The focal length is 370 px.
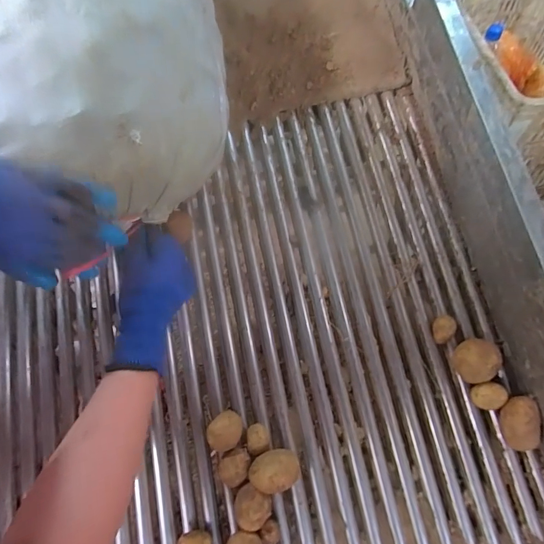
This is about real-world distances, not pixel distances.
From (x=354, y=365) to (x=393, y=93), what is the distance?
1.362 ft

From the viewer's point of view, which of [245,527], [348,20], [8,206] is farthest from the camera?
[348,20]

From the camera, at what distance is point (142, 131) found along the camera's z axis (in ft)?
1.155

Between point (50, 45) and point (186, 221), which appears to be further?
point (186, 221)

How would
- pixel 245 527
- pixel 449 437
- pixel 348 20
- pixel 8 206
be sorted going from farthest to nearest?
pixel 348 20 > pixel 449 437 > pixel 245 527 > pixel 8 206

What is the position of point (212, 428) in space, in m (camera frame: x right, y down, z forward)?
(-0.066, 0.175, 0.417)

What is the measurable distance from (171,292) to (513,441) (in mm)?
435

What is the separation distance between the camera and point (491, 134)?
0.427m

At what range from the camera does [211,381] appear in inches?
19.23

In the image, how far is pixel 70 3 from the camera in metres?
0.349

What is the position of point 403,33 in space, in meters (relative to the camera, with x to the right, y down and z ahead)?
(0.198, -0.358, 0.565)

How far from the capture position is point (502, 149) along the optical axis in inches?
16.49

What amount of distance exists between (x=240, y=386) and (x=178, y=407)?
81mm

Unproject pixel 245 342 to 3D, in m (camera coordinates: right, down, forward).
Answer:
(-0.036, 0.094, 0.502)

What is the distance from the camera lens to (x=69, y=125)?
0.342m

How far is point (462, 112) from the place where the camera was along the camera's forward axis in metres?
0.466

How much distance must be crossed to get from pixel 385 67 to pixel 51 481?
2.171ft

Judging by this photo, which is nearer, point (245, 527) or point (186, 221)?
point (245, 527)

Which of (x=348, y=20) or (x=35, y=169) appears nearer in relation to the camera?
(x=35, y=169)

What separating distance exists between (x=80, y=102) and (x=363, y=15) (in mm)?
479

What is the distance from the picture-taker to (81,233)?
1.146 feet

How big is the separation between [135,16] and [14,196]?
204mm

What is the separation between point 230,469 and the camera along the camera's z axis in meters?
0.423
